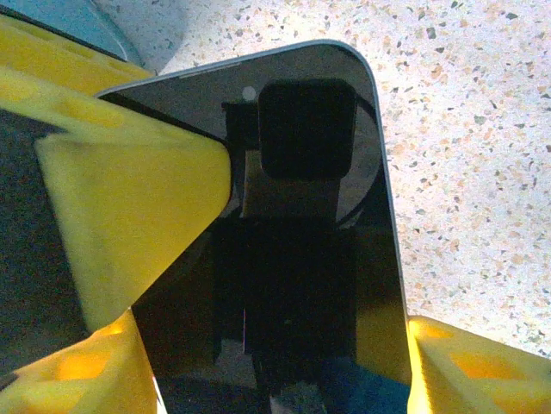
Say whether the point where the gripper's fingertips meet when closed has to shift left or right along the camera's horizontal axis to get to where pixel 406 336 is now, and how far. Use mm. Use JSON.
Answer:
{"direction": "right", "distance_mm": 30}

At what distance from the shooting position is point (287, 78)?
74 millimetres

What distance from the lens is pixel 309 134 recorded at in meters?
0.08

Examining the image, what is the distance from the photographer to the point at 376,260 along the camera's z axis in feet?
0.27

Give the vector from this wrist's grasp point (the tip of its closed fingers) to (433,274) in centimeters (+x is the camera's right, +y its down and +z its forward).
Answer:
(6.7, -0.7, 5.4)

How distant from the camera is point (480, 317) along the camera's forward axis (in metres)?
0.14

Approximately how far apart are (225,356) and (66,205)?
61mm

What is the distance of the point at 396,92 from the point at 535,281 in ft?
0.32

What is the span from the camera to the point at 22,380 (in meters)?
0.06

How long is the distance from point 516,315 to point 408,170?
0.247 feet

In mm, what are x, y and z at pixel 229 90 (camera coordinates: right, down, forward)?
(-11, -27, 75)

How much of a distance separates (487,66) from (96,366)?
0.16m

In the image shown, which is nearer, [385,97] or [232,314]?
[232,314]

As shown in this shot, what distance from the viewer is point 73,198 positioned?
4.5 centimetres

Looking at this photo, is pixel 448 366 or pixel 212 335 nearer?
pixel 448 366

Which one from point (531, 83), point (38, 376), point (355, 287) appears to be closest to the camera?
point (38, 376)

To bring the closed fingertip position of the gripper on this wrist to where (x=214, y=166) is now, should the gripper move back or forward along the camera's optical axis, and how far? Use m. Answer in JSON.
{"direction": "back", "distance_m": 0.020}

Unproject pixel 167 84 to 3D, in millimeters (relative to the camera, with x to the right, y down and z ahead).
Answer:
(-24, -28, 75)

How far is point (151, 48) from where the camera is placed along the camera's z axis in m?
0.17

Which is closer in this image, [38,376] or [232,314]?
[38,376]

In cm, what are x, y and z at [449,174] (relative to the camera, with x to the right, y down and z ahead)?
(7.2, -1.5, 14.0)

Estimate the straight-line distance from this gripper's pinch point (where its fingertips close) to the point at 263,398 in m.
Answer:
0.02

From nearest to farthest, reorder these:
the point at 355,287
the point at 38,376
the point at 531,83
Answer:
1. the point at 38,376
2. the point at 355,287
3. the point at 531,83

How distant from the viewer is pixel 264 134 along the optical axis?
7.7 cm

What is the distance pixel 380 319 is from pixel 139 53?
0.17m

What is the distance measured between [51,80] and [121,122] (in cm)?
3.6

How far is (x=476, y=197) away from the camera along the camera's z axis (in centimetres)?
13.8
